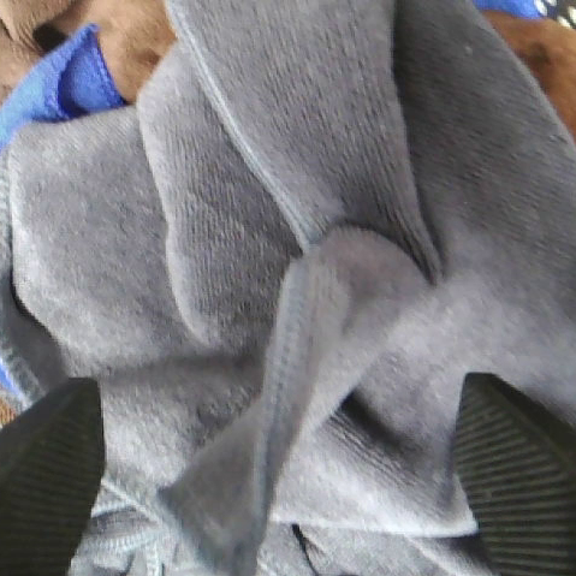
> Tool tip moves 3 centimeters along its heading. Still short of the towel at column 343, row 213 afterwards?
yes
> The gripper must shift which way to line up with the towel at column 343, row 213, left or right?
right
